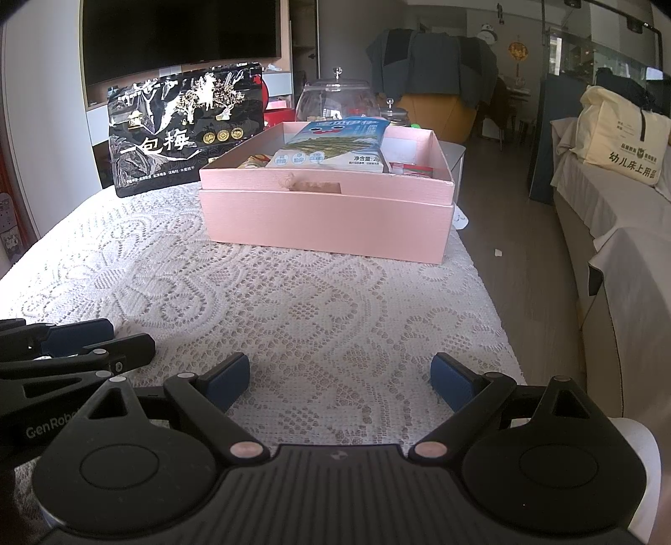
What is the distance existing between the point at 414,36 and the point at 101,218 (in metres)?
1.757

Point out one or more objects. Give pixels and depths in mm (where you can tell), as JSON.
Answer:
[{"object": "covered sofa", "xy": [620, 234]}, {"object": "dark TV", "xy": [180, 37], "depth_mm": 1339}, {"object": "cream bag", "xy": [620, 134]}]

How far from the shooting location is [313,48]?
7.632ft

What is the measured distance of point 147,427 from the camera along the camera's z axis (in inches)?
2.17

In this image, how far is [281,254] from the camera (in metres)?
0.244

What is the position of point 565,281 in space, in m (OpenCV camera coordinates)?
(0.953, -0.008, 1.070)

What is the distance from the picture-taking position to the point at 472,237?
1.352 m

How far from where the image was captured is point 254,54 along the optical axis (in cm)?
188.3

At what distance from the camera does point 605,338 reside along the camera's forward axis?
1.932ft

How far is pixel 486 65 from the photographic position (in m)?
1.342

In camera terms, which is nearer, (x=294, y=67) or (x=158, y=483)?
(x=158, y=483)

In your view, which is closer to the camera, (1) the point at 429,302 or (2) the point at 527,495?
(2) the point at 527,495

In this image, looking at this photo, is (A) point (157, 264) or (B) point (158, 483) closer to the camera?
(B) point (158, 483)

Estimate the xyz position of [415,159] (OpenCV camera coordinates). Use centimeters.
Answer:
(9.5, -15.3, 35.8)

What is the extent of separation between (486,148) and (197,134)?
3.422 metres

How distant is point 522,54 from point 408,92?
3.560 meters

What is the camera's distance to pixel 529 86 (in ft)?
9.376

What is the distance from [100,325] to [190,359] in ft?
0.234
